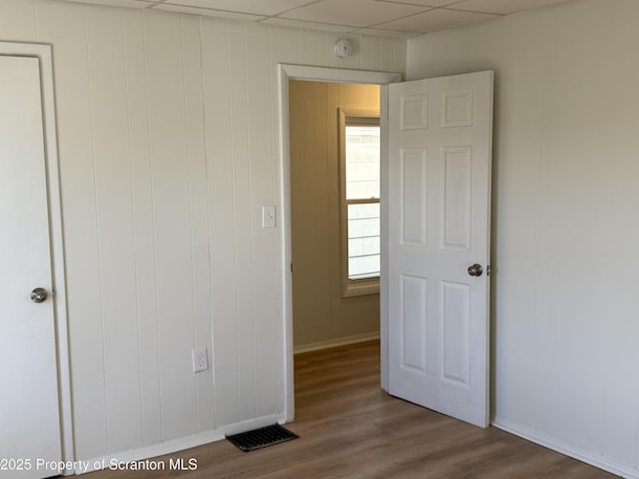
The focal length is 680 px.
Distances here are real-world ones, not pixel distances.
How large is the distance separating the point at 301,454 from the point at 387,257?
1.41 meters

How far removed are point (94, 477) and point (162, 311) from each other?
0.87m

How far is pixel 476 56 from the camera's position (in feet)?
12.8

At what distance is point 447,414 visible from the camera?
13.4 feet

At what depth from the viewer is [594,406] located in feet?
11.1

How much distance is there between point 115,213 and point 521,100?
2.21m

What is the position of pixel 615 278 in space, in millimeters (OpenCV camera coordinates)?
(1423, 186, 3242)

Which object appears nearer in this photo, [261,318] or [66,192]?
[66,192]

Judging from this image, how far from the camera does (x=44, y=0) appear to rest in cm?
311

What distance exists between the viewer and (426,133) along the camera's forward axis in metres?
4.04

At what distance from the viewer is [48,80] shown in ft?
10.4

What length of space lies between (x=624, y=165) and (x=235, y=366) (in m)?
2.29

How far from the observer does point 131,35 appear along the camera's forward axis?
3.35m

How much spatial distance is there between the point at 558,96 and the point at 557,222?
64cm

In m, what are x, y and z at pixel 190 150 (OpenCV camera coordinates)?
(-0.68, -0.47, 3.58)

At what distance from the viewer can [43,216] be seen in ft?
10.5

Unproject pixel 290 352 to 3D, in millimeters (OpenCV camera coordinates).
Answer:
(-171, 671, 4017)

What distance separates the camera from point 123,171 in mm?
3395

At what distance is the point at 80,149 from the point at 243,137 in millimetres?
881

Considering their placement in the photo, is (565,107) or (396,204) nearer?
(565,107)
